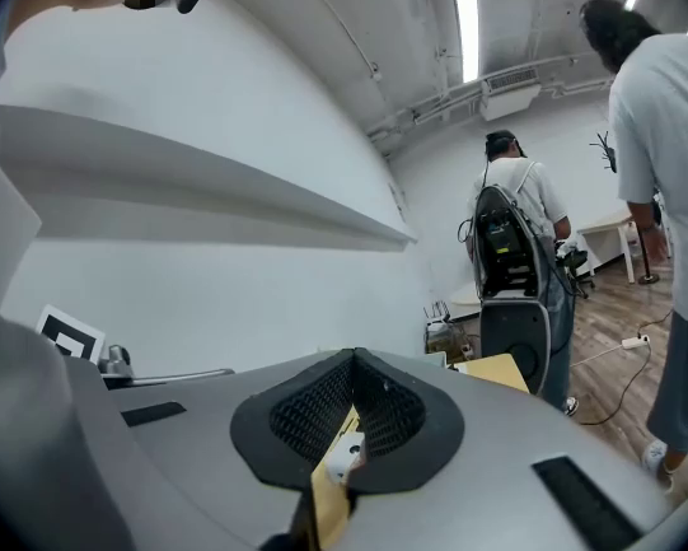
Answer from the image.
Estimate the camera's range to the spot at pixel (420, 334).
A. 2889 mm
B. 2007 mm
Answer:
B
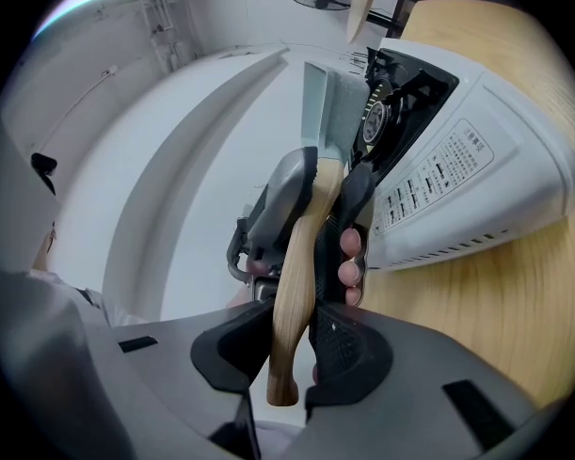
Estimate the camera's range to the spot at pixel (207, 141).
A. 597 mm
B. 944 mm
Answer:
A
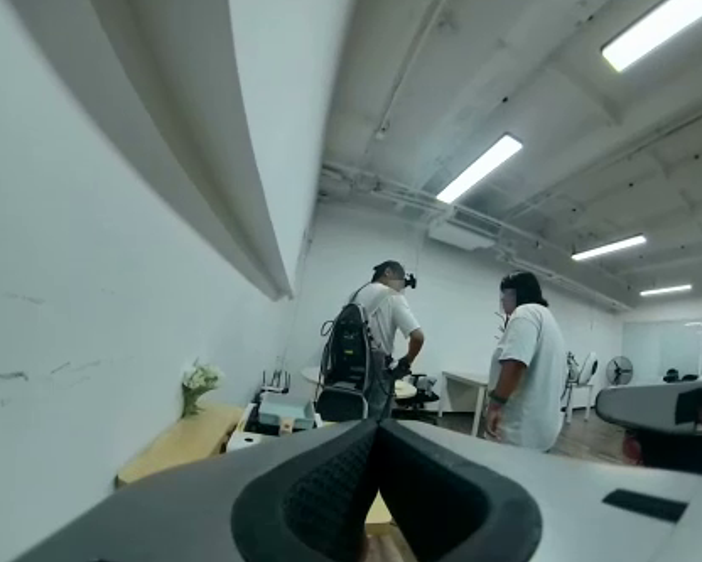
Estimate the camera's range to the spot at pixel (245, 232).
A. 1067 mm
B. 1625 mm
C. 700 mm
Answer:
A
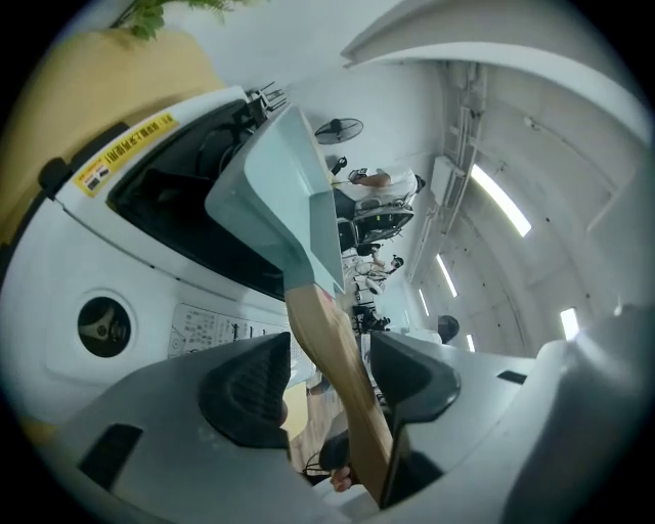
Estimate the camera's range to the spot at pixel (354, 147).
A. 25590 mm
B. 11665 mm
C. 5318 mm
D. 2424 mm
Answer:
D
